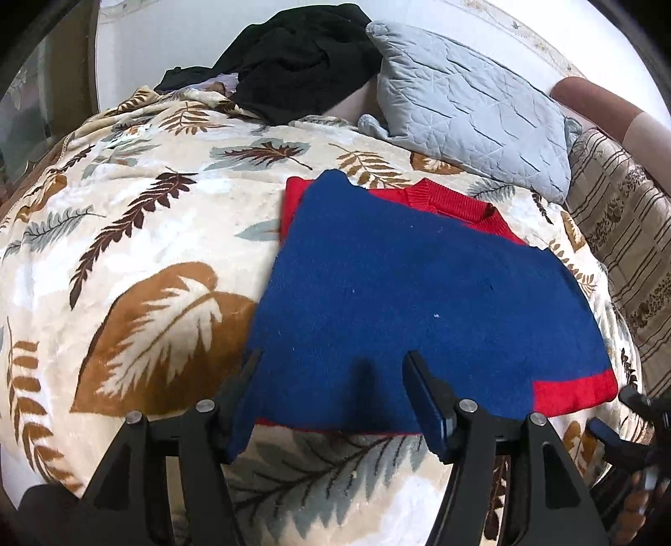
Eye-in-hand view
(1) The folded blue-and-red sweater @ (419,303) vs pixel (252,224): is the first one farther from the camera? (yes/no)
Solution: No.
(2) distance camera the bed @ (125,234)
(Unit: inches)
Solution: From the viewpoint of this photo, the bed @ (125,234) is 7.3 inches away.
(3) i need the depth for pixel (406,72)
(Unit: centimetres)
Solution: The distance from the camera to pixel (406,72) is 34.9 centimetres.
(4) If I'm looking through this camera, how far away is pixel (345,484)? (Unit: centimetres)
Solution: Seen from the camera, pixel (345,484) lies at a depth of 11.2 centimetres.
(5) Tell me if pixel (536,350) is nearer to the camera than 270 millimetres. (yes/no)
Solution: Yes.
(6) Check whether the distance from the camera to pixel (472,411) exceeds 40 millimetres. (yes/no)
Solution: Yes.
